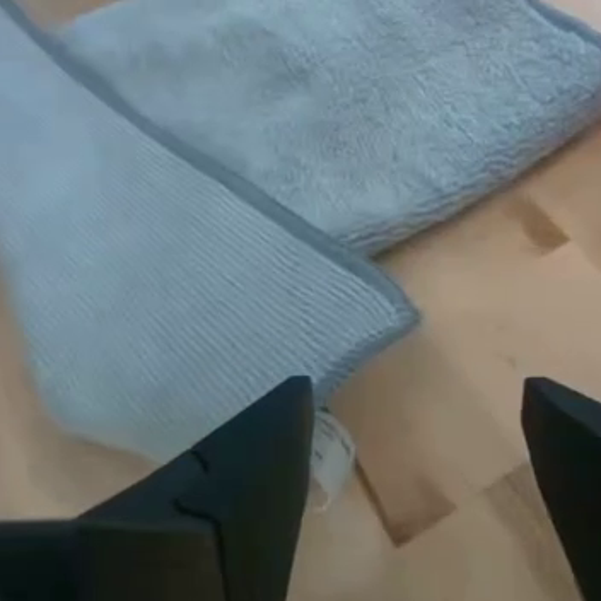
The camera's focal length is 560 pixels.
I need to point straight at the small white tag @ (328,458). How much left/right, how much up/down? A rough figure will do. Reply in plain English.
Roughly 0.02 m to the left and 0.03 m down.
